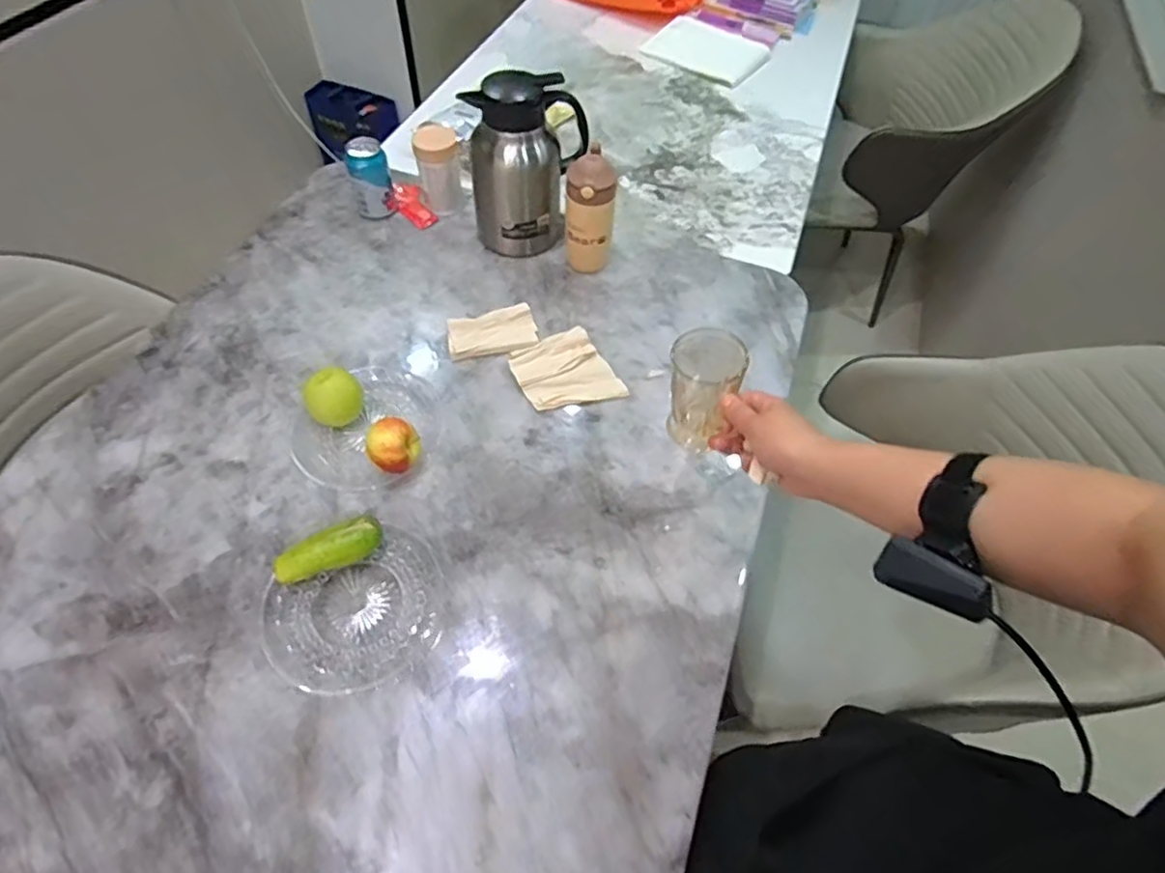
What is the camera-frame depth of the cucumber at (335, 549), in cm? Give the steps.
Opposite edges: (273, 572), (381, 529)
True size across the line of sight ≈ 13.3 cm
Apparent size = sqrt((381 - 273)^2 + (572 - 529)^2) = 116 px
Focal length ≈ 640 px
Depth = focal length * true size / apparent size = 640 * 13.3 / 116 = 73.4 cm
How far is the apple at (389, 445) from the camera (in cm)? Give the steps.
Opposite edges: (392, 416), (392, 474)
True size across the line of sight ≈ 7.2 cm
Apparent size = 474 - 416 = 58 px
Depth = focal length * true size / apparent size = 640 * 7.2 / 58 = 79.4 cm
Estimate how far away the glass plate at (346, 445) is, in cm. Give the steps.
Opposite edges: (292, 428), (439, 428)
True size across the line of sight ≈ 19.1 cm
Apparent size = 439 - 292 = 147 px
Depth = focal length * true size / apparent size = 640 * 19.1 / 147 = 83.2 cm
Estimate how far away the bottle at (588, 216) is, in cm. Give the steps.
Opposite edges: (593, 143), (590, 273)
True size across the line of sight ≈ 20.1 cm
Apparent size = sqrt((593 - 590)^2 + (273 - 143)^2) = 130 px
Depth = focal length * true size / apparent size = 640 * 20.1 / 130 = 99.0 cm
